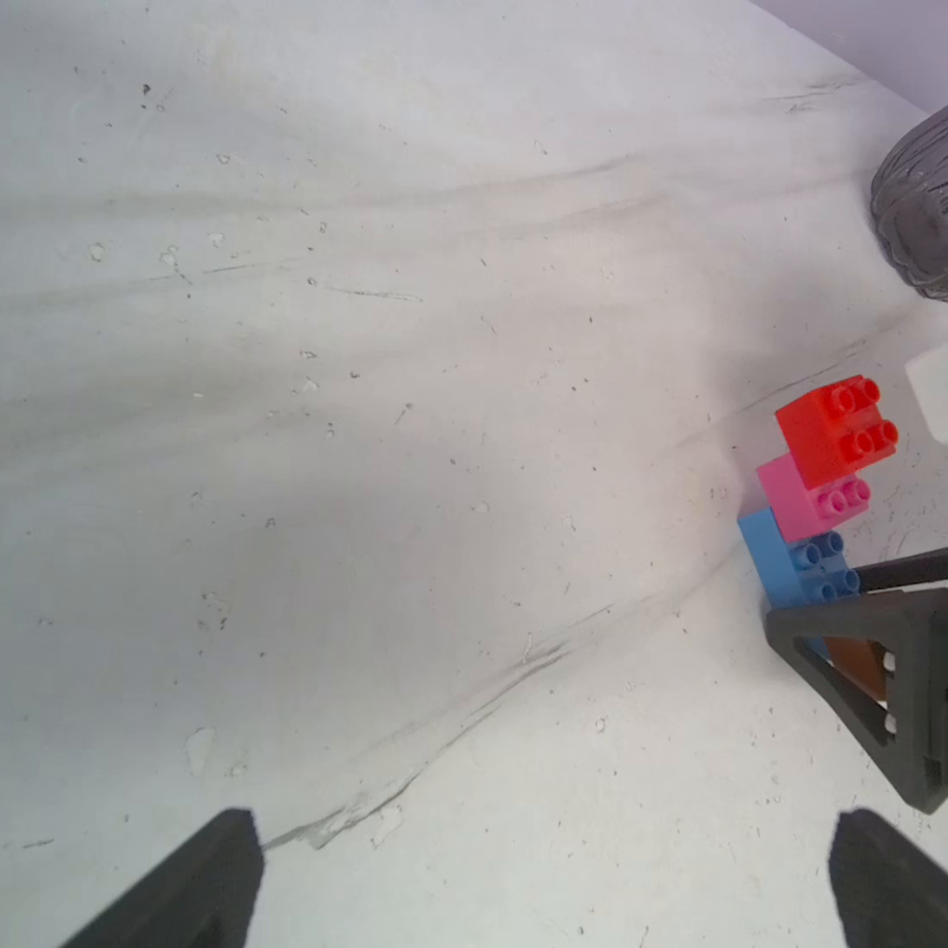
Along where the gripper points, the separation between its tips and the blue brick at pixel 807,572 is 142 millimeters.
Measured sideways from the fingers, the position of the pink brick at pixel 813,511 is 100 millimeters right.
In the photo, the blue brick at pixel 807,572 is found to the right of the gripper.
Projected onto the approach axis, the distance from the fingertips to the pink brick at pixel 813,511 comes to 139 millimeters.
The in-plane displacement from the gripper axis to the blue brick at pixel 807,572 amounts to 105 millimeters right and 41 millimeters down.
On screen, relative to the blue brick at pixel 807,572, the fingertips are lower.
